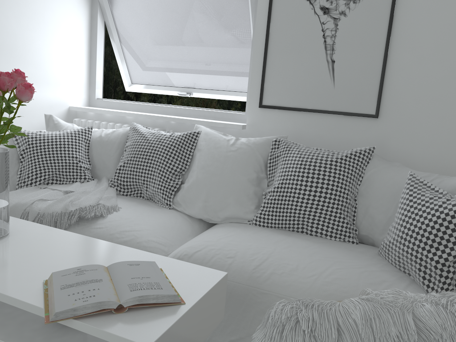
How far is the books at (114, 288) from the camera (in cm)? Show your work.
Edges: (44, 317), (182, 298)
True size: about 38.3 cm
Size in pixels = sqrt((182 - 44)^2 + (317 - 298)^2) = 139 px
Focal length: about 390 px
Distance = focal length * true size / size in pixels = 390 * 38.3 / 139 = 107.5 cm
